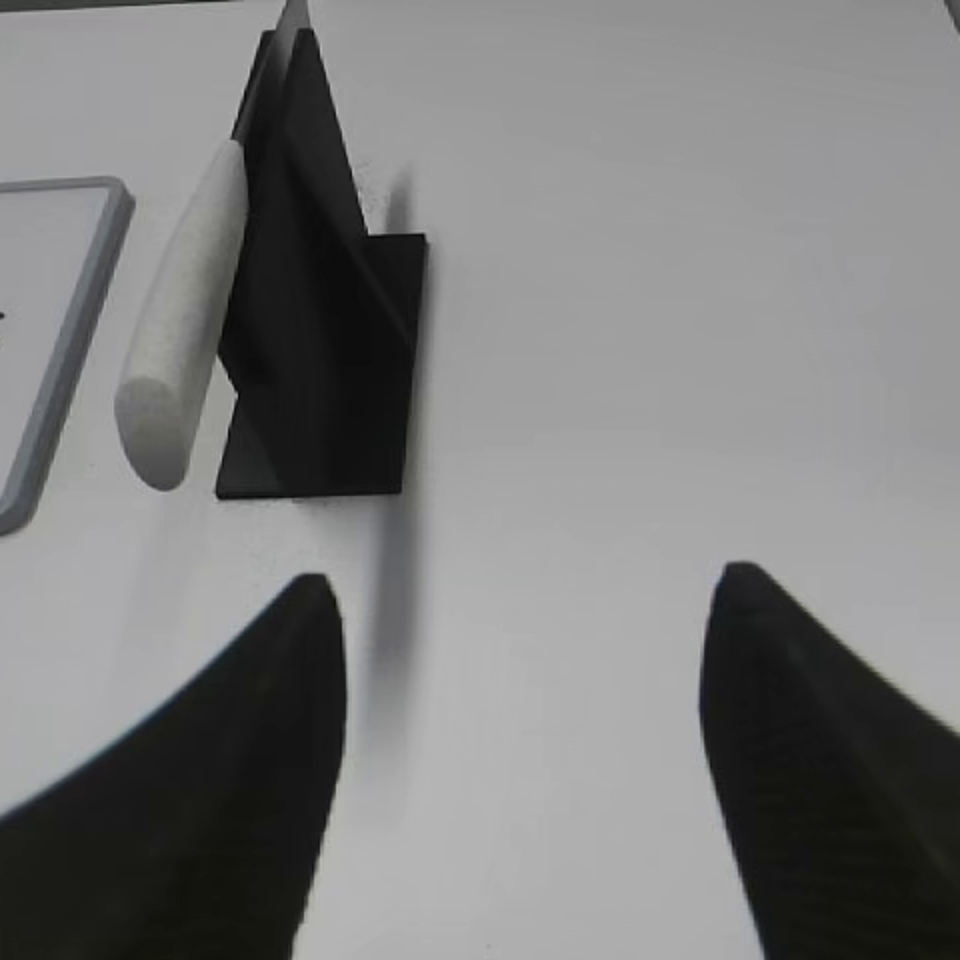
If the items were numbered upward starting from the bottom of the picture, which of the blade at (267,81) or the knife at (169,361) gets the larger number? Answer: The blade
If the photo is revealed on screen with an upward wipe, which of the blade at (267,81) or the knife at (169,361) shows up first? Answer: The knife
